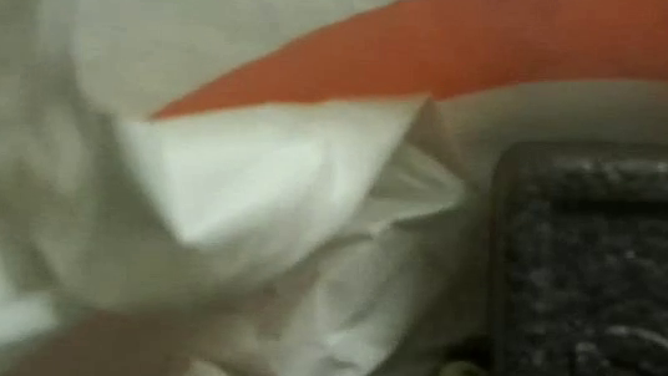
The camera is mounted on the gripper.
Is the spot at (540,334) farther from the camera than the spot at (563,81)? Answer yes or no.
No
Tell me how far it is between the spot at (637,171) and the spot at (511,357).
30 mm
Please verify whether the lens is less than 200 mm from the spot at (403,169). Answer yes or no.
Yes
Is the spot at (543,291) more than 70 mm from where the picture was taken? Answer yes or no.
Yes
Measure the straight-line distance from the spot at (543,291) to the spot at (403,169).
33 mm
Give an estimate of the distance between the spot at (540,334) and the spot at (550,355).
3 mm
